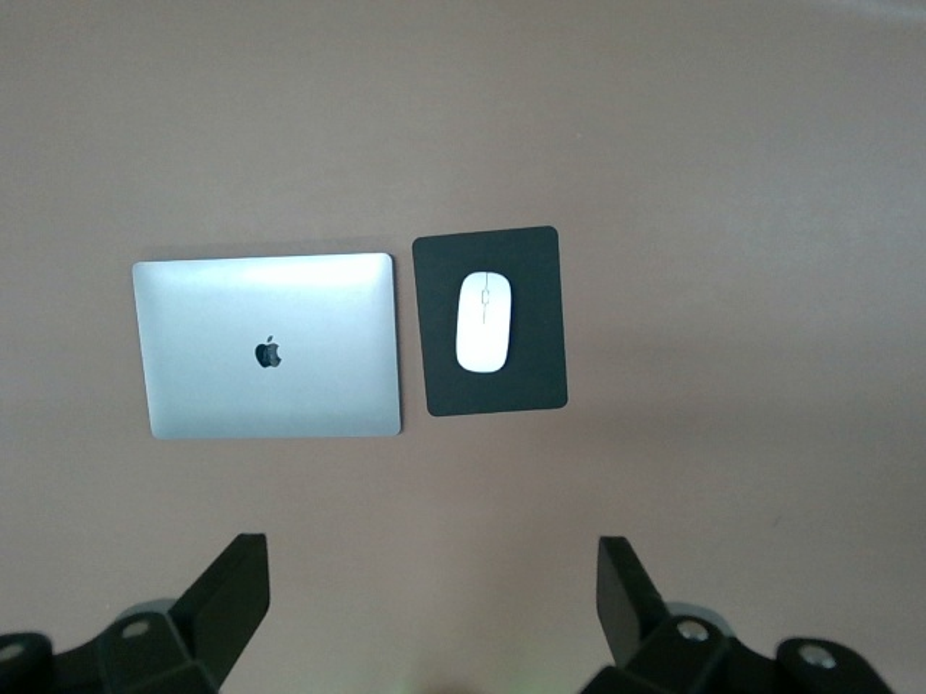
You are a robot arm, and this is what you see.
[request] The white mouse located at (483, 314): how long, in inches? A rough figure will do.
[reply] 4 in
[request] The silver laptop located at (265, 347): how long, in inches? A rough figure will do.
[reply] 12 in
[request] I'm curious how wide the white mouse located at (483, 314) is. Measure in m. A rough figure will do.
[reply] 0.06 m
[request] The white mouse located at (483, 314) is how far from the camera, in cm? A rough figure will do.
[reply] 63 cm
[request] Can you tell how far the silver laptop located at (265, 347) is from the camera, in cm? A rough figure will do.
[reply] 65 cm
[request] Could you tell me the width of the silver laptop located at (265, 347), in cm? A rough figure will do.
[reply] 21 cm
